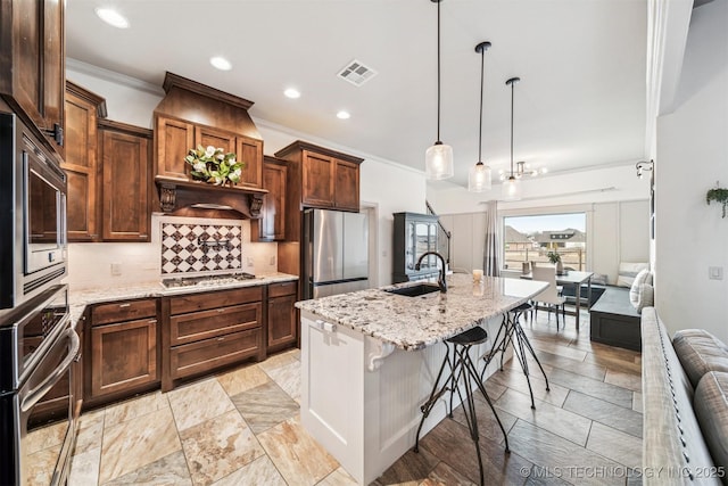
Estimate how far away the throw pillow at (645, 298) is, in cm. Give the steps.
Edges: (644, 283), (641, 313)
Real size ≈ 33.0 cm
Size in the image = √((644 − 641)² + (313 − 283)²) = 30 px
Focal length ≈ 270 px
Distance from the camera = focal length × real size / size in the image = 270 × 33.0 / 30 = 297.0 cm
